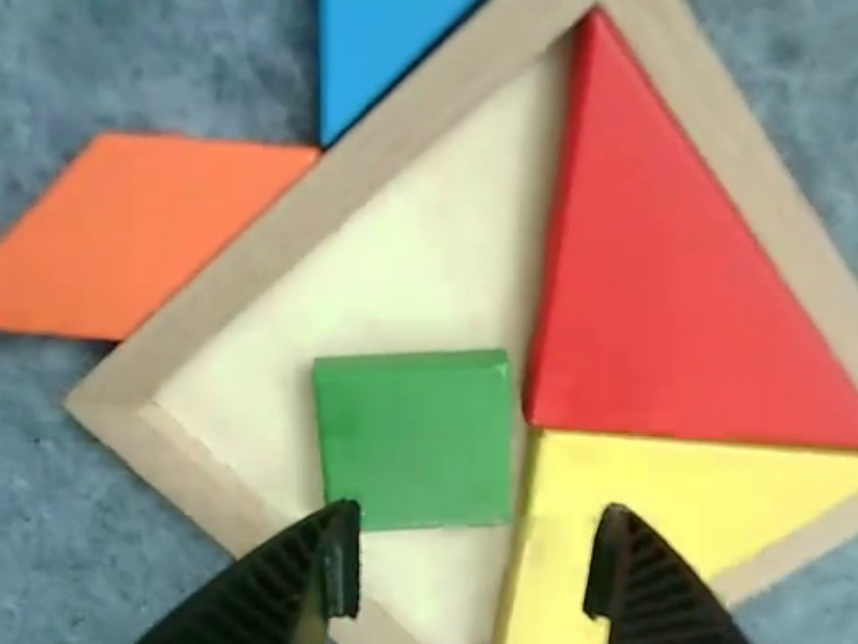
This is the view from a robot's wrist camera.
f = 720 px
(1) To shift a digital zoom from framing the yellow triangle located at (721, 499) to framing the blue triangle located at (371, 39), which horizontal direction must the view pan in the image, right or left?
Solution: Left
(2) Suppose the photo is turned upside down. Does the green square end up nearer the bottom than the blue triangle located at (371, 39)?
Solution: No
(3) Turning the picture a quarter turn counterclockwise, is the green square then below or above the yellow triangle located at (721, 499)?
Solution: Below
